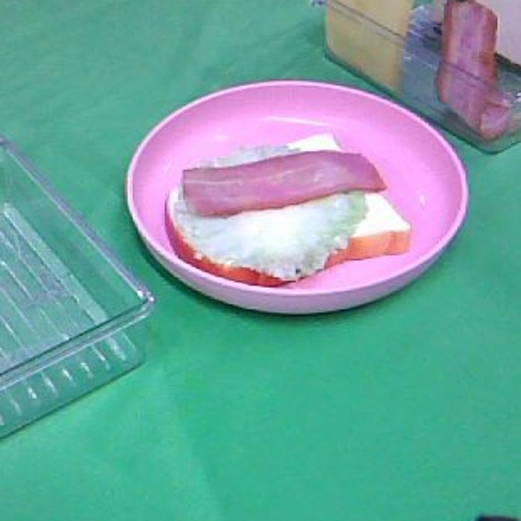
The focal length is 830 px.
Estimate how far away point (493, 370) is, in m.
0.455
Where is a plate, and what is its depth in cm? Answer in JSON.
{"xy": [257, 113], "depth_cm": 58.6}
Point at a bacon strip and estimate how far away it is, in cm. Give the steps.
Location: (294, 178)
Edges: (185, 195), (373, 167)
Apparent size = sqrt((373 - 185)^2 + (195 - 167)^2) = 190 px
True size ≈ 12.2 cm
Depth = focal length * true size / apparent size = 830 * 12.2 / 190 = 53.3 cm
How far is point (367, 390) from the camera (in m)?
0.448
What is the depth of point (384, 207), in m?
0.509
